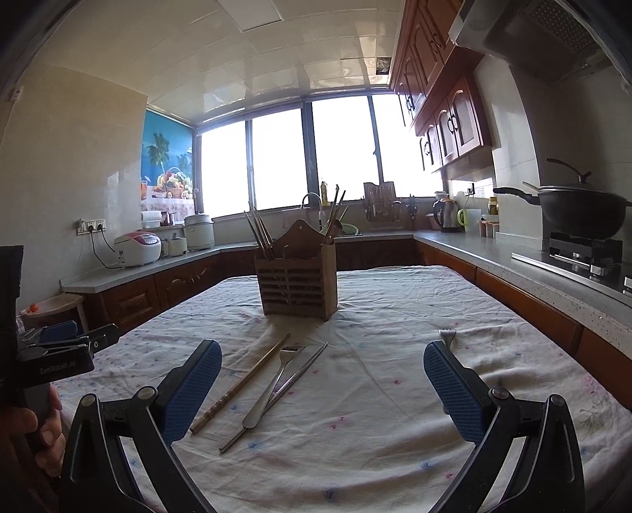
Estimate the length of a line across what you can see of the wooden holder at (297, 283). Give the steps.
Physical span ≈ 16.0 cm
Edge pixels: (255, 271), (336, 269)
Apparent span = √((336 - 255)² + (271 - 269)²) = 81 px
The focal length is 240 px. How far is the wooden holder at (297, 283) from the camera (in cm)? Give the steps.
Distance from the camera = focal length · physical span / apparent span = 240 · 16.0 / 81 = 47.4 cm
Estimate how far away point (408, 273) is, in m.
0.704
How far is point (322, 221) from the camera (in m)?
2.036
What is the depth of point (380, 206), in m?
1.897
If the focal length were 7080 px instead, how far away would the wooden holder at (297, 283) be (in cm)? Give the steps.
Distance from the camera = focal length · physical span / apparent span = 7080 · 16.0 / 81 = 1398.5 cm
